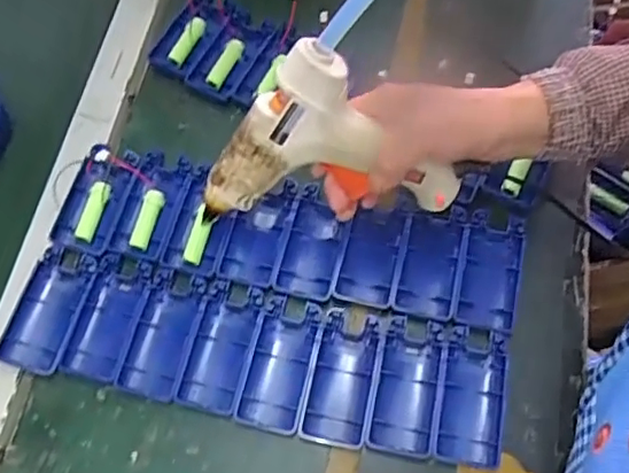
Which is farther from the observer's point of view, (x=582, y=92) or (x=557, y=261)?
(x=557, y=261)

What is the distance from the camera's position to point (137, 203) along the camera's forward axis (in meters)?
0.525

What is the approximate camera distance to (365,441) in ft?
1.429

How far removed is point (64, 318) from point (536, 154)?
35.8 centimetres

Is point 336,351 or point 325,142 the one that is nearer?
point 325,142

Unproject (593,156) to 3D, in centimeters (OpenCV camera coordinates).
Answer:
(18.7, -5.3, 42.8)

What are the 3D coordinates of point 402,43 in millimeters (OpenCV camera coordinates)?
(95, -208, 688)

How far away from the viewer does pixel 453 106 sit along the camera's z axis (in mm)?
396

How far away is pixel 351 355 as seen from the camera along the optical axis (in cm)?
47.2

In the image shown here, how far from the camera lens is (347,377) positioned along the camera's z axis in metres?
0.460

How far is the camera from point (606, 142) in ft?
1.340

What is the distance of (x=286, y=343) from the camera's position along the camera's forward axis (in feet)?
1.549

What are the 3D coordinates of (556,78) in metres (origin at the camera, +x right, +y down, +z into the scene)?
(0.153, -0.100, 0.403)

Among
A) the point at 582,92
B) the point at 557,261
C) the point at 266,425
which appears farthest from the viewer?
the point at 557,261

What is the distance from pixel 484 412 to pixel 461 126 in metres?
0.200

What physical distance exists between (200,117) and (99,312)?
0.623 feet

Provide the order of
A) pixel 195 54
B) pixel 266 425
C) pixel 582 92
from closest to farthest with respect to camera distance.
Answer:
pixel 582 92 < pixel 266 425 < pixel 195 54

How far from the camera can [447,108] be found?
0.395 m

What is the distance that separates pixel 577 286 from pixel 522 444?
126 mm

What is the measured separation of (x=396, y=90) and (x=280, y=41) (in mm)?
199

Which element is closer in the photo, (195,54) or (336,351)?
(336,351)

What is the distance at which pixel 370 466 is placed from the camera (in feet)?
1.435

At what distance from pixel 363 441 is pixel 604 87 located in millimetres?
275
